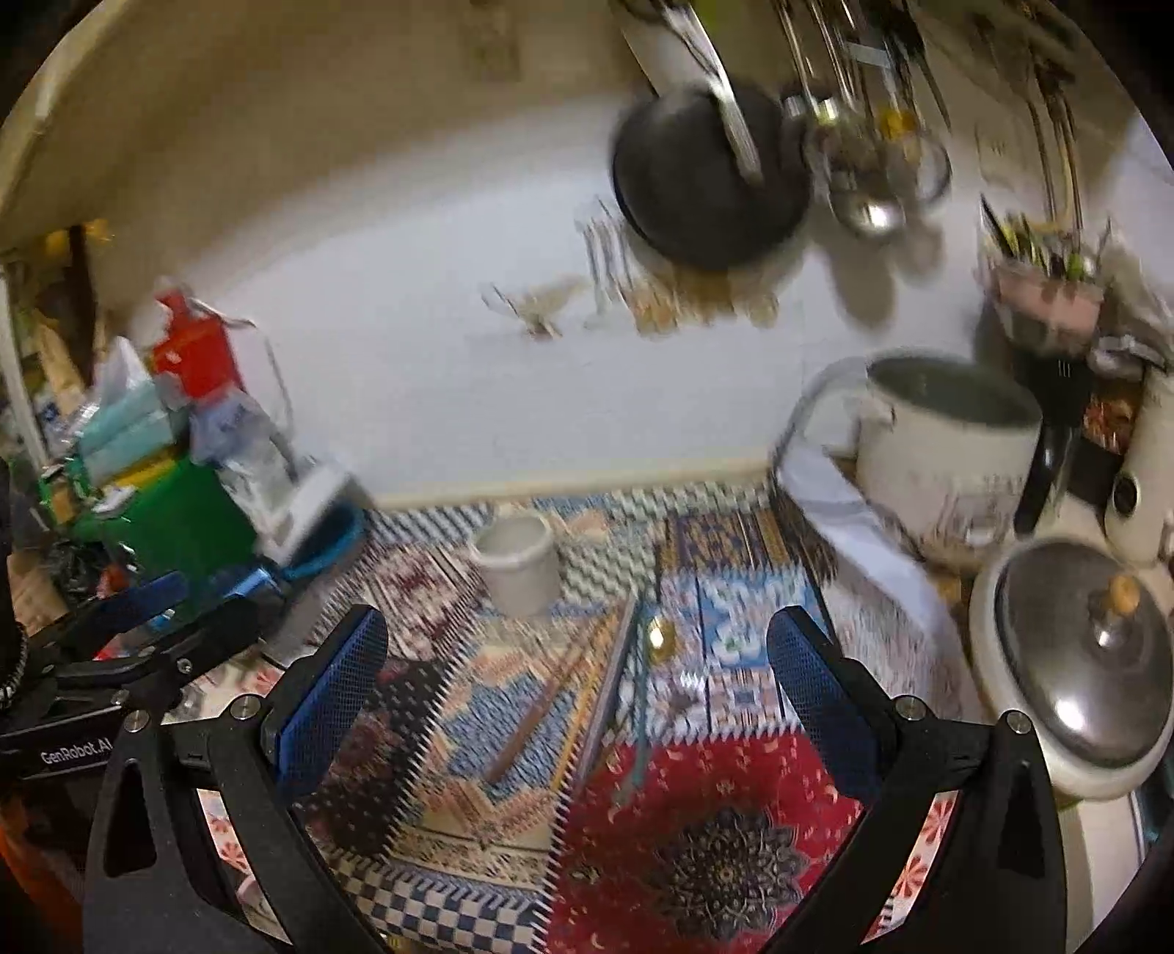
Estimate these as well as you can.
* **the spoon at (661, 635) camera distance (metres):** 0.430
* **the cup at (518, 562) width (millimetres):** 84
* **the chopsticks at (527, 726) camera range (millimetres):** 367
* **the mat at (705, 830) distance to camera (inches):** 10.0
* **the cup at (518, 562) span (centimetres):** 12.0
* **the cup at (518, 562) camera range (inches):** 17.2
